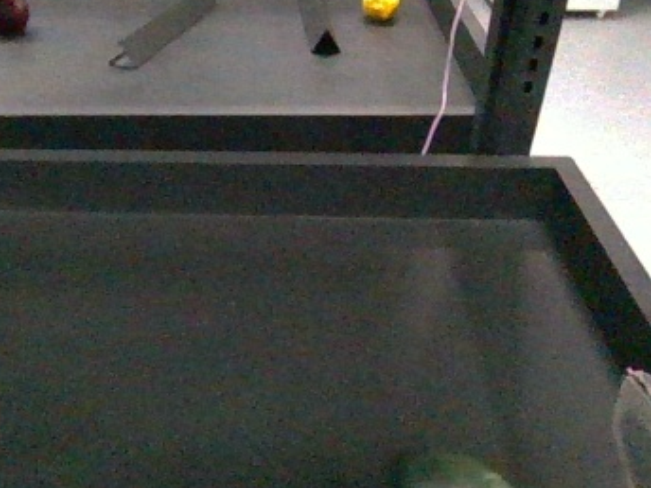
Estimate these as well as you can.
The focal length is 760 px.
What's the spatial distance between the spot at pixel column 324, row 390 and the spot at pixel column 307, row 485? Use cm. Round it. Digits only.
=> 10
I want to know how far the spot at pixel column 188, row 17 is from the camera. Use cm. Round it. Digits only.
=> 136
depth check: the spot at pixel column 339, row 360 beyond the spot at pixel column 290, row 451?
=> Yes.
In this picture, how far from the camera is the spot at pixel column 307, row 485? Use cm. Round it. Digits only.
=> 57
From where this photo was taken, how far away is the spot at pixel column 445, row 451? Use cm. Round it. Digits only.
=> 60
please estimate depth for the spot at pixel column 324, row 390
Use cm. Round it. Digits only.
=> 65
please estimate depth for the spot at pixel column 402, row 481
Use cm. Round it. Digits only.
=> 54
